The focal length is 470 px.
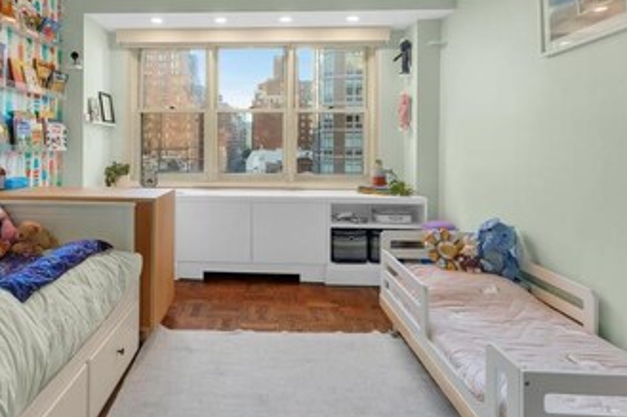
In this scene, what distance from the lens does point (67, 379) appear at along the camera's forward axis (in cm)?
167

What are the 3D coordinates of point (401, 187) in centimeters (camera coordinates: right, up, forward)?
(69, 21, 419)

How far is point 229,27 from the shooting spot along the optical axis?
4.20 metres

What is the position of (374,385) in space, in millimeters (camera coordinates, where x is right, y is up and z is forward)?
(263, -847, 2552)

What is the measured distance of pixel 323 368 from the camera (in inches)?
106

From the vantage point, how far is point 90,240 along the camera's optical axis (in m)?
2.36

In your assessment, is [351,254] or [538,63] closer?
[538,63]

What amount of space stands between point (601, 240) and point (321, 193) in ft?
7.42

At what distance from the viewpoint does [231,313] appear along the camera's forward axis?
3425mm

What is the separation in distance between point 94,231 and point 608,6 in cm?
270

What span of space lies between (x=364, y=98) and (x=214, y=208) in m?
1.85

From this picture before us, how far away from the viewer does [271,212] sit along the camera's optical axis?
4101 millimetres

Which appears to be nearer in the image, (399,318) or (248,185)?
(399,318)

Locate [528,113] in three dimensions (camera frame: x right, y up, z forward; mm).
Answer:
(1192, 568, 2897)

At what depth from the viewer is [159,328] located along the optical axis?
9.90 feet

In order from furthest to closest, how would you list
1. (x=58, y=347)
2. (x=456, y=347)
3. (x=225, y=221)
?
(x=225, y=221) → (x=456, y=347) → (x=58, y=347)

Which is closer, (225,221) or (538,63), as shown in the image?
(538,63)

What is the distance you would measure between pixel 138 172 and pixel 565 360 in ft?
12.4

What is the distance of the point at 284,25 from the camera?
4249 mm

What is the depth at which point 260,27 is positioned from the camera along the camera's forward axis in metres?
4.25

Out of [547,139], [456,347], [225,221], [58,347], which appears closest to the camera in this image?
[58,347]

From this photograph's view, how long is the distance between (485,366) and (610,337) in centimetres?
79

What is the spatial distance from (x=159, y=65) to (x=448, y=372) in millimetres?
3693
